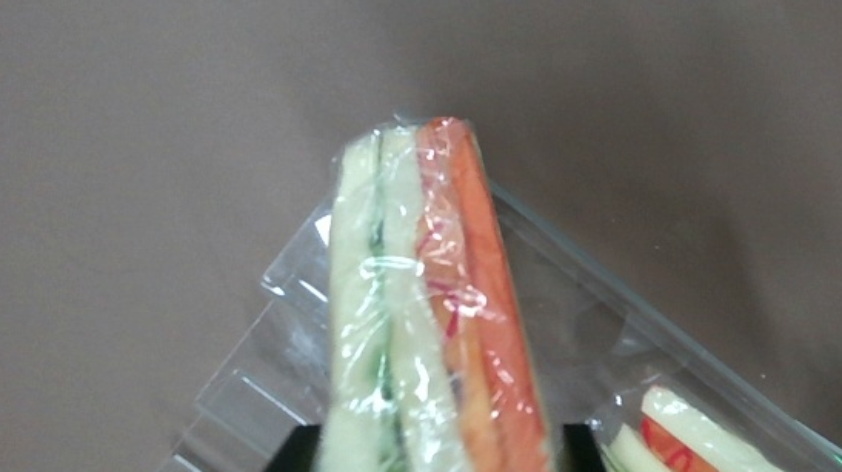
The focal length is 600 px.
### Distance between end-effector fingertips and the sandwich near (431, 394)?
The sandwich near (431, 394) is 3.1 cm away.

